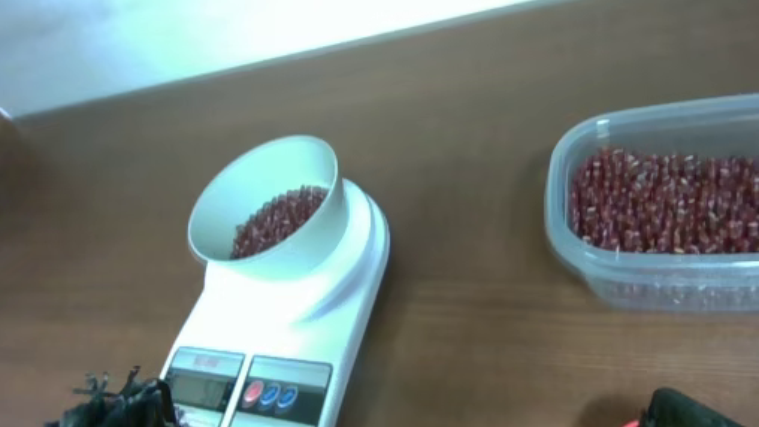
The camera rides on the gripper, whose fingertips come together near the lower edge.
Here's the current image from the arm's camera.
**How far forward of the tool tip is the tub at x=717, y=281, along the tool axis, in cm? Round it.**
12 cm

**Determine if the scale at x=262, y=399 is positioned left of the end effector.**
yes

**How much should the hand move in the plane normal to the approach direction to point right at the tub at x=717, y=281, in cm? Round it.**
right 14 cm, down 4 cm

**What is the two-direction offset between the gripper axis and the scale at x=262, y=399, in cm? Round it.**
left 10 cm, down 16 cm

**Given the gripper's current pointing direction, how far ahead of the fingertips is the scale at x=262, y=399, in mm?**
174 mm

